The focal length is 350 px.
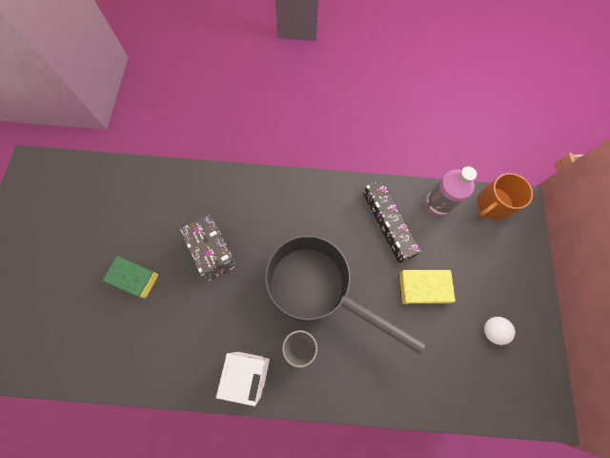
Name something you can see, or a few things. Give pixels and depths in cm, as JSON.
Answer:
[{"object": "sponge", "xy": [426, 286], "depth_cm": 74.9}, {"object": "box", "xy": [208, 248], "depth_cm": 72.2}, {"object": "cup", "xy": [299, 348], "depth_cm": 73.4}, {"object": "bottle", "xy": [451, 191], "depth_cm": 73.0}]

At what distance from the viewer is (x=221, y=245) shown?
0.724 metres

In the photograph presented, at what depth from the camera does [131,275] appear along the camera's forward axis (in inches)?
29.28

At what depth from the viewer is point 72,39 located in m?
1.361

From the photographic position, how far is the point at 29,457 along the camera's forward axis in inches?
47.98

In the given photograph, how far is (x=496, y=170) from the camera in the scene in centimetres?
161.0

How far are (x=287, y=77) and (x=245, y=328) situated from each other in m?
1.402

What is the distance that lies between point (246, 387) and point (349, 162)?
120.5 centimetres

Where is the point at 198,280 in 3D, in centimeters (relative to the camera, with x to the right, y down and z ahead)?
(-23.9, 11.5, 77.9)

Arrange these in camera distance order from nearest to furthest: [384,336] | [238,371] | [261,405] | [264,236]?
[238,371] → [261,405] → [384,336] → [264,236]

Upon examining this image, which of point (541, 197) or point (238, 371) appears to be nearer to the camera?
point (238, 371)

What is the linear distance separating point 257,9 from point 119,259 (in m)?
1.705

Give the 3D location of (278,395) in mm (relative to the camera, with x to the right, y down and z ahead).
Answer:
(-54, 341, 709)

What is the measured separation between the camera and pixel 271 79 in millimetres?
1744

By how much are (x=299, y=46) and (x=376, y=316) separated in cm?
162.0

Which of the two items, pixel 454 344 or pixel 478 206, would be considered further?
pixel 478 206

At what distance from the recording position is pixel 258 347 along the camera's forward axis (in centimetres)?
73.7

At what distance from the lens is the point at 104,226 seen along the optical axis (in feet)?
2.668
